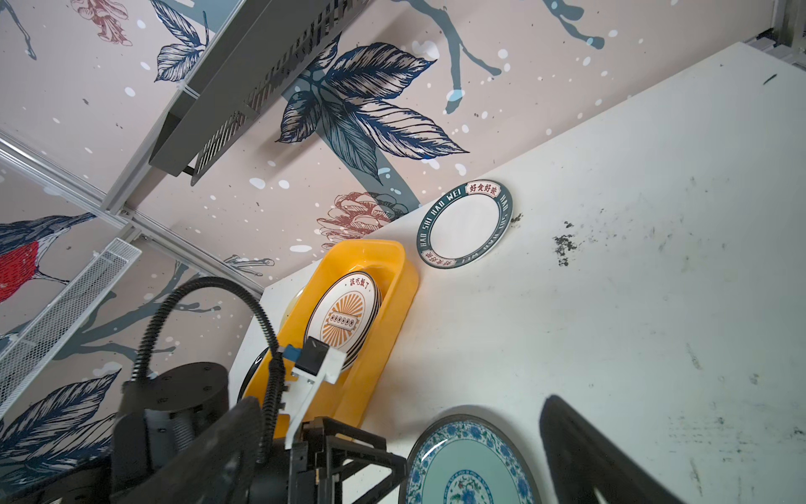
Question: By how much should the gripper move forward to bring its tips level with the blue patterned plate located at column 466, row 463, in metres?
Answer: 0.111 m

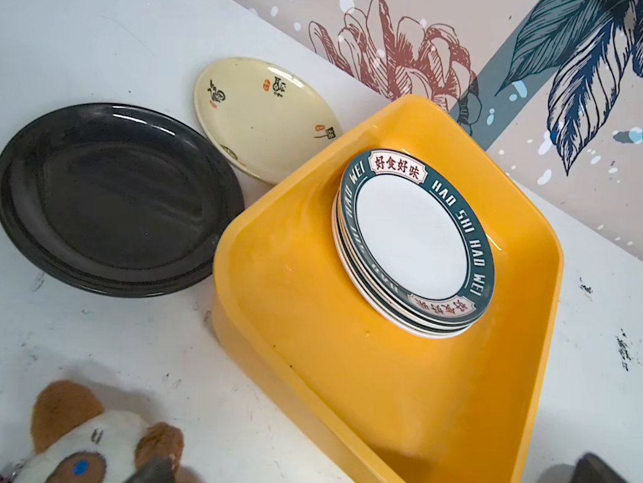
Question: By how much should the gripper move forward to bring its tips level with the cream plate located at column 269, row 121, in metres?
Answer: 0.361 m

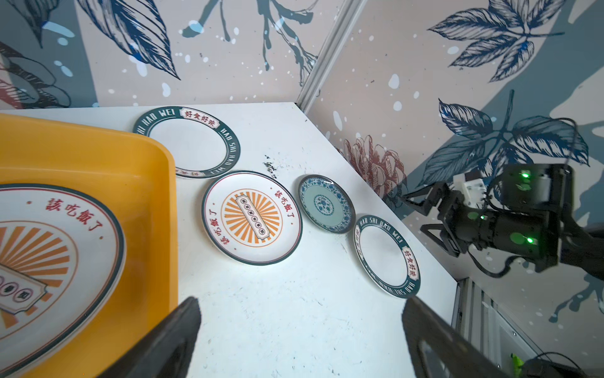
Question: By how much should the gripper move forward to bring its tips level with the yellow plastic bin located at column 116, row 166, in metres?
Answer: 0.222 m

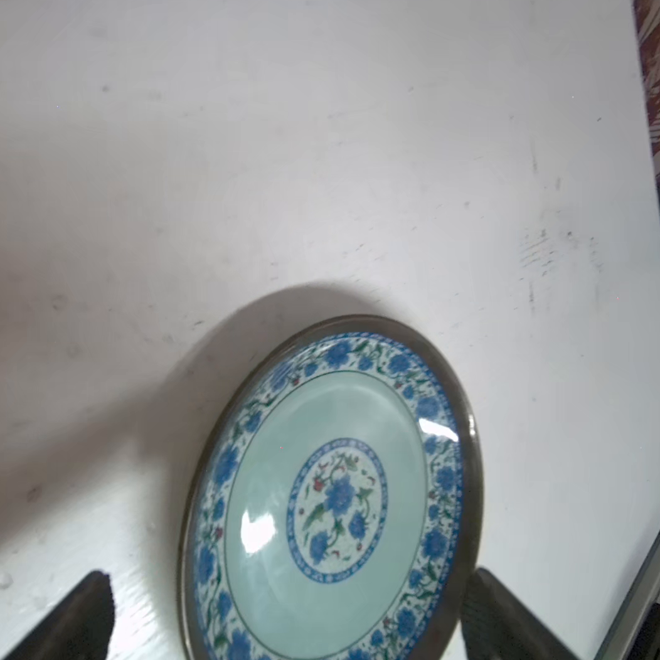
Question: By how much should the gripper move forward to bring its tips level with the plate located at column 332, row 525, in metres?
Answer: 0.063 m

